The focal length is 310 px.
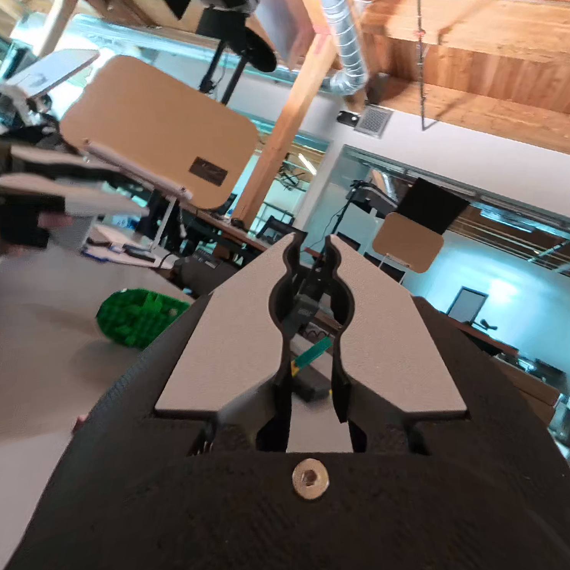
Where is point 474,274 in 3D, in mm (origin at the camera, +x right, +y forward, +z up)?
(2217, 3411, 120)

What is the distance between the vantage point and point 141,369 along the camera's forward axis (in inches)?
3.09

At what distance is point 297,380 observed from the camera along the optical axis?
401 millimetres

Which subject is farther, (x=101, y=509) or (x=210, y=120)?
(x=210, y=120)

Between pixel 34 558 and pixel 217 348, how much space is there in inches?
1.68

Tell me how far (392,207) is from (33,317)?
1.75 metres

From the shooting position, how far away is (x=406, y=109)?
3.74 m

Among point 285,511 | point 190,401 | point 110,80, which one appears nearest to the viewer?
point 285,511

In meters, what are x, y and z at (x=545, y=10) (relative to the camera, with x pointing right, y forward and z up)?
(2.041, 2.100, 2.142)

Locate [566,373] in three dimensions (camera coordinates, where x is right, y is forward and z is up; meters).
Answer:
(2.949, 3.039, -0.926)

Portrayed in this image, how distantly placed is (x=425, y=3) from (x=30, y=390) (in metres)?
3.73

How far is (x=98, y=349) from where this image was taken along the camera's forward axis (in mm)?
311

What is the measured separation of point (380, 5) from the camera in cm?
269.5

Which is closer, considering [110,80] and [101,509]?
[101,509]

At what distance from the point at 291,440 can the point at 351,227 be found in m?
3.98

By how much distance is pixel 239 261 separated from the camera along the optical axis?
288.2cm

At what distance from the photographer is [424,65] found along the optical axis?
335.8 cm

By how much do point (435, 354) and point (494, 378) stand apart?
1.3cm

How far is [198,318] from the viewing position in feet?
0.30

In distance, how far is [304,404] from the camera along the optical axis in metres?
0.39

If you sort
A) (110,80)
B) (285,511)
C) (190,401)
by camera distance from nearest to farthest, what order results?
1. (285,511)
2. (190,401)
3. (110,80)

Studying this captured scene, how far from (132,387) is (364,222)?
418.1cm
